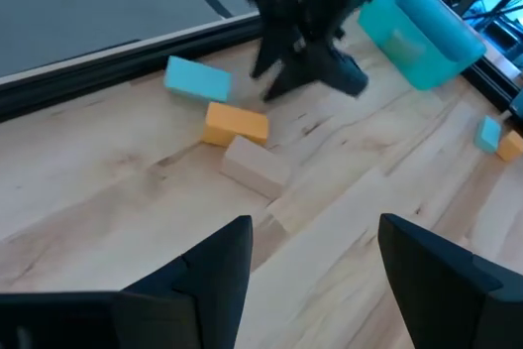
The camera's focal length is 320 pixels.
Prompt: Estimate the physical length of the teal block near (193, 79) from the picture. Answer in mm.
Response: 64 millimeters

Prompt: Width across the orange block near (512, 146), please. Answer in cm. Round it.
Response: 4 centimeters

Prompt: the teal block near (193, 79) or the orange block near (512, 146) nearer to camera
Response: the teal block

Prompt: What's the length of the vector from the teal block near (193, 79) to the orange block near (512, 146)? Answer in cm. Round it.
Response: 45 centimeters

